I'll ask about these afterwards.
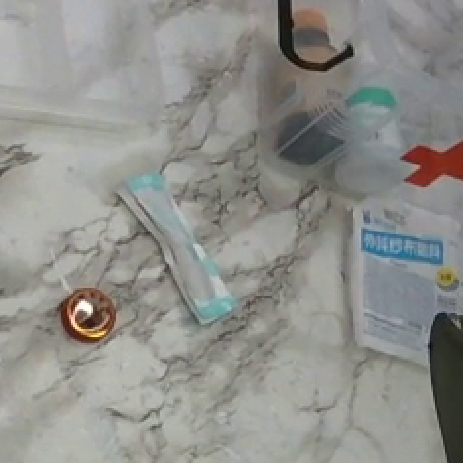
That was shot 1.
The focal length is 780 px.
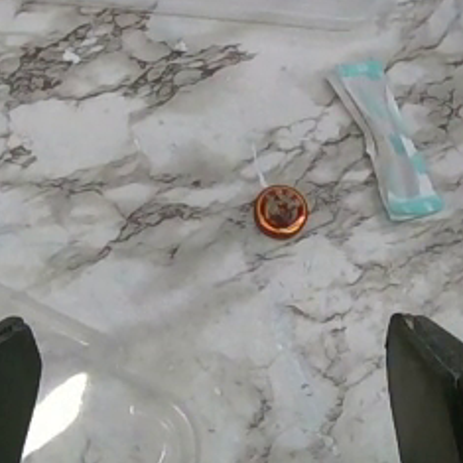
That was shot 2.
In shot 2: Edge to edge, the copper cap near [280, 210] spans 2.6cm.
